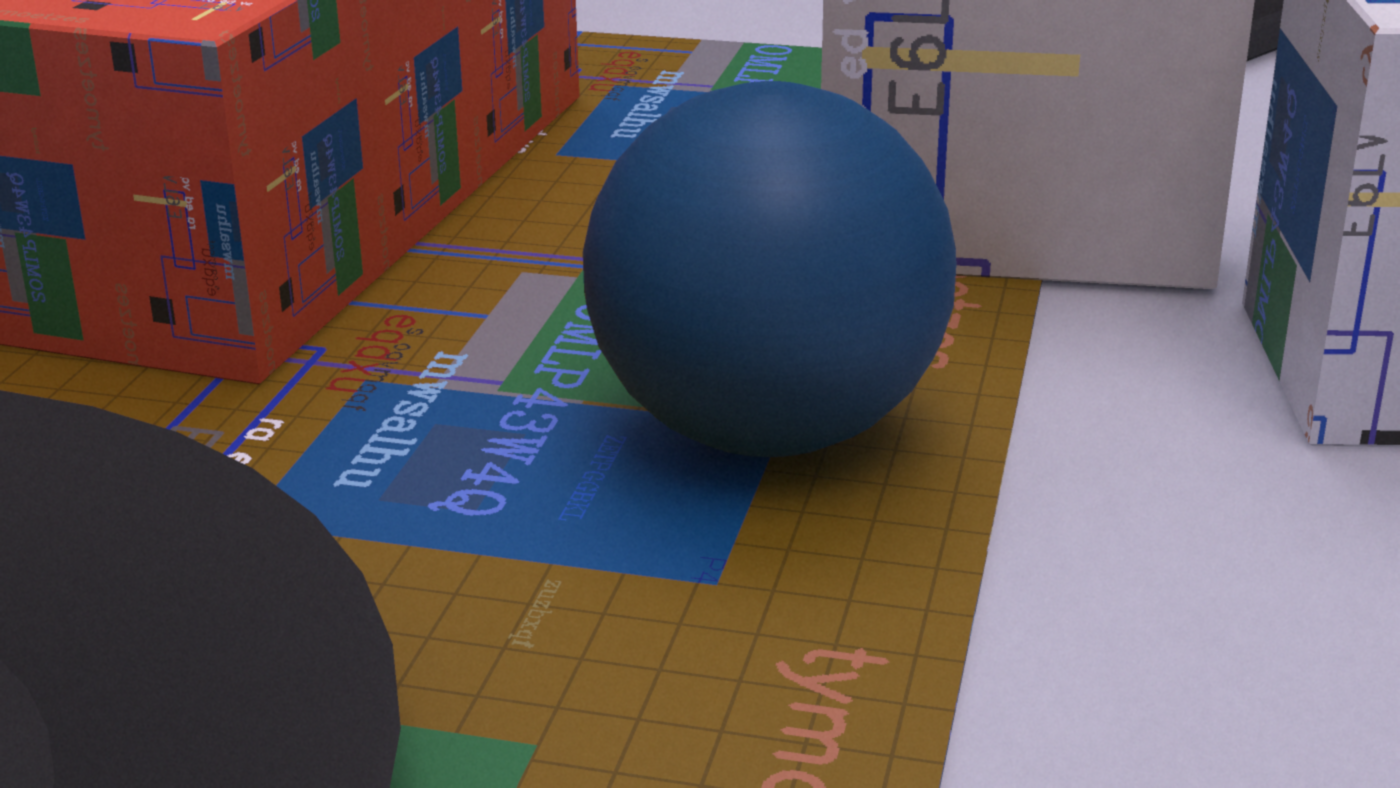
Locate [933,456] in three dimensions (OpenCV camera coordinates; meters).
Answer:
(0.043, 0.011, 0.354)

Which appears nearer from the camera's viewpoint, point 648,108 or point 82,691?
point 82,691

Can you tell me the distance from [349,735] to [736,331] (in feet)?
0.315

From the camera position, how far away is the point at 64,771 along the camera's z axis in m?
0.269

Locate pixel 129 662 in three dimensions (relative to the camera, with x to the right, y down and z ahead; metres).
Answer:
(-0.084, 0.040, 0.284)

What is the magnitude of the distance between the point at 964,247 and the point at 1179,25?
65mm

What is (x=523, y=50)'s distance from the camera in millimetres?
484

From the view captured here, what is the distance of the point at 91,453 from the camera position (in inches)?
12.87

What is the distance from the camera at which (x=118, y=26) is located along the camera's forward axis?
1.168 feet

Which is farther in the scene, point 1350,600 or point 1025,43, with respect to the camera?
point 1025,43

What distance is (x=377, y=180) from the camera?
416 millimetres

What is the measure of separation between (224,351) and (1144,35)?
0.195 metres

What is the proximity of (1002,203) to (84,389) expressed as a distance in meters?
0.193

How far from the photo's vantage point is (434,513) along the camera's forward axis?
0.338 m

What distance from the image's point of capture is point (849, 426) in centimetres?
33.3

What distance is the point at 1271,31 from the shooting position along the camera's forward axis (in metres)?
0.556

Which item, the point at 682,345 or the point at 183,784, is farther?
the point at 682,345
